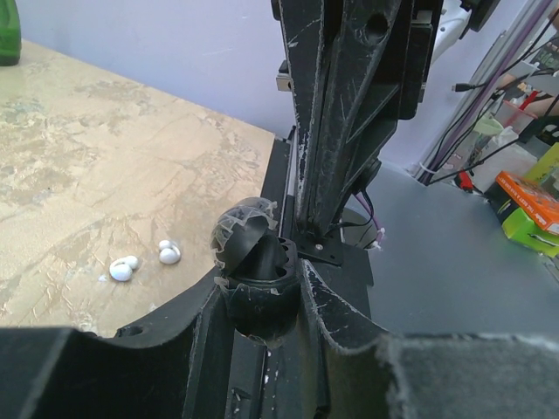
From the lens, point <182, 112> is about 61.6 centimeters away.
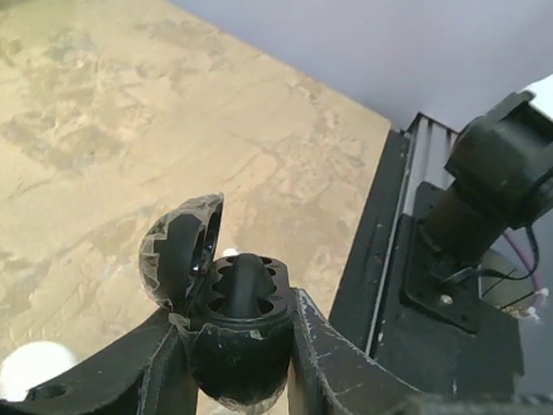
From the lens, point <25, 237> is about 31.4 centimeters away.
